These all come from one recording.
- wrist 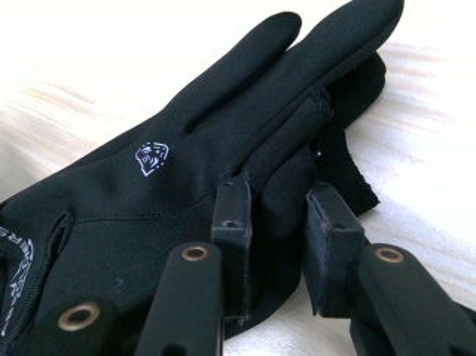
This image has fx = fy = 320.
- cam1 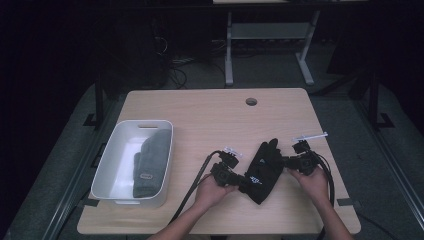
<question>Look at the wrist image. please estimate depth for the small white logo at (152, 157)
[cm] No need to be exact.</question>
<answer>That's 12 centimetres.</answer>
